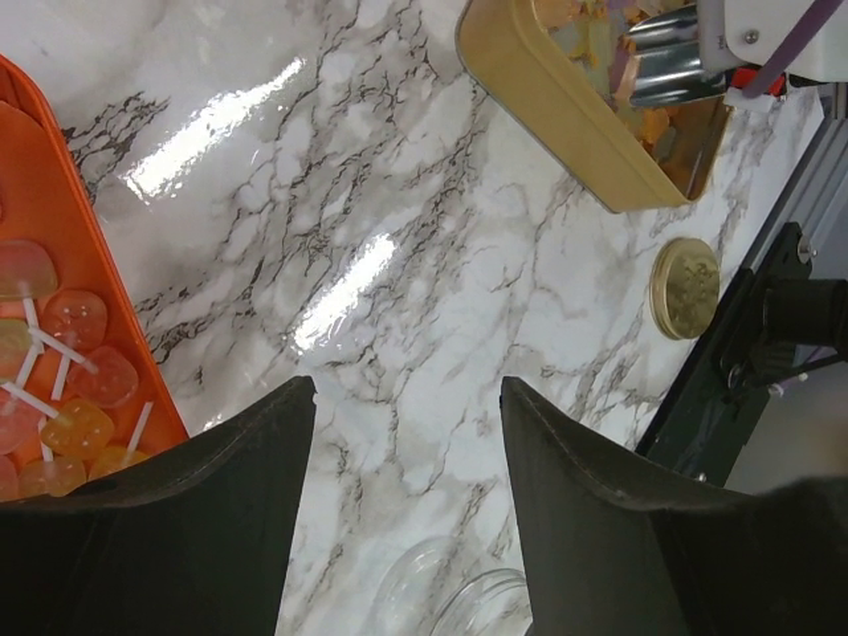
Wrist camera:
how far forward along the gripper's axis is the orange square plastic tray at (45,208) relative to the finger tips
Options: 4.9 centimetres | 7.1 centimetres
-> 7.1 centimetres
In the direction the gripper is pointing, how far off is the gold tin at (510,53)?
Options: 9.1 centimetres | 19.1 centimetres
-> 19.1 centimetres
Right or left: which way to slide the gripper toward the gold tin at (510,53)?
Options: right | left
-> right
The orange square plastic tray sideways from the fingers: how far?
Options: left: 13.3 centimetres | right: 13.3 centimetres
-> left: 13.3 centimetres
